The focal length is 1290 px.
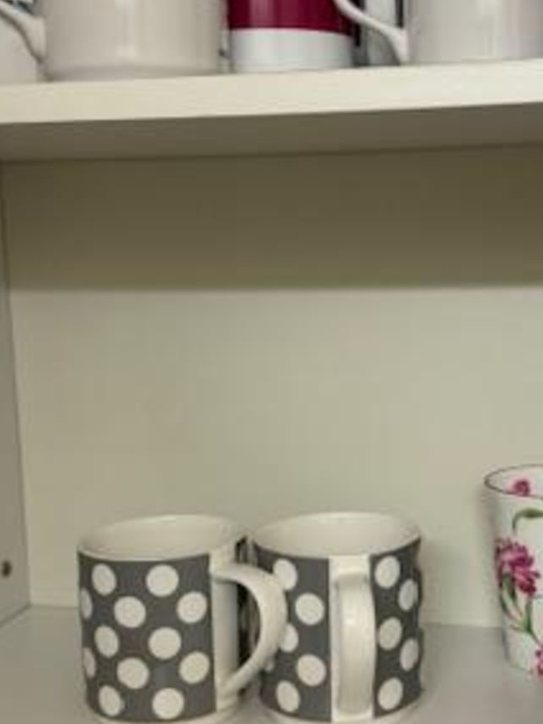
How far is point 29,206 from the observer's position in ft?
2.63

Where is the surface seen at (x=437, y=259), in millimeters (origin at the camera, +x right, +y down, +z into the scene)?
(93, -58, 723)

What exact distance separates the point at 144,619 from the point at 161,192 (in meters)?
0.27

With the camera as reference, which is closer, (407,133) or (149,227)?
(407,133)

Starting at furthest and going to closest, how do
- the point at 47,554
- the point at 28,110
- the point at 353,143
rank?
the point at 47,554, the point at 353,143, the point at 28,110

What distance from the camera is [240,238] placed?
759 mm

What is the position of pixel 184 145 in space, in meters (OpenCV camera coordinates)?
(-0.05, -0.11, 0.69)

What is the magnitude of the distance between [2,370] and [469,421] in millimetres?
288

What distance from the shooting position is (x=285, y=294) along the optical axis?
754mm

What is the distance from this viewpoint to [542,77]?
467 millimetres

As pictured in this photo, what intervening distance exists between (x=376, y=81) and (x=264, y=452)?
326mm

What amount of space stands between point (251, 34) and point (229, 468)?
0.28 metres

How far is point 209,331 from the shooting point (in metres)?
0.77

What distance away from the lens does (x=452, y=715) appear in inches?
24.9

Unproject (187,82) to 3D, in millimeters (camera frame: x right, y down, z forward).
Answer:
(-33, -111, 519)

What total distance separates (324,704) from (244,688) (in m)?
0.05

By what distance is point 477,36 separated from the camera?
1.74ft

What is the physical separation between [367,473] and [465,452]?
0.06m

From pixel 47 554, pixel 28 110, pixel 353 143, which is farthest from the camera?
pixel 47 554

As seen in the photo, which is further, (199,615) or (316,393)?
(316,393)

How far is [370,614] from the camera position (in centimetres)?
60

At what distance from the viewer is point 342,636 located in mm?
599
